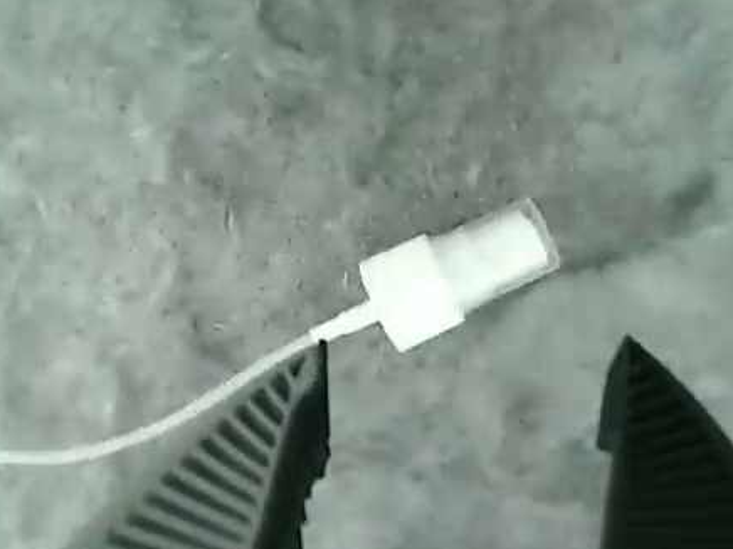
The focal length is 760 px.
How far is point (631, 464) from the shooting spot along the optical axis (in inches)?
3.85

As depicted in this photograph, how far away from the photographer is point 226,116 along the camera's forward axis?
0.575 feet

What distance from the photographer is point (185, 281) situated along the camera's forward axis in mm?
183

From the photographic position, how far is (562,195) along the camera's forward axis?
169 mm

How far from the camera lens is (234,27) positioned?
172 millimetres

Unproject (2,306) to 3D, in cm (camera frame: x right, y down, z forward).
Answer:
(-8.8, 0.8, 19.0)

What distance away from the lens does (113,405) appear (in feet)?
0.625

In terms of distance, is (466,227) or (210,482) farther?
(466,227)

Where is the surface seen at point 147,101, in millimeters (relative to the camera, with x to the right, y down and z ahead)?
(-50, -39, 177)

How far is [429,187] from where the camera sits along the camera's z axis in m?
0.173

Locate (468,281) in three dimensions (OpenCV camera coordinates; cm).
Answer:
(2.2, 0.1, 16.1)

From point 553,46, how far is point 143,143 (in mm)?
95

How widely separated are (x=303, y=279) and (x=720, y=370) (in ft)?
0.325

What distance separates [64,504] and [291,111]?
0.115 meters

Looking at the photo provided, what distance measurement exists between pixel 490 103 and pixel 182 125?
0.070 meters

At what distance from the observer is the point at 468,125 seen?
0.555ft

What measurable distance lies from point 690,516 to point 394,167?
10.5 cm

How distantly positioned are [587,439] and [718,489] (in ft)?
0.278

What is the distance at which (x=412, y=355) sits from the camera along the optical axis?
17.9cm
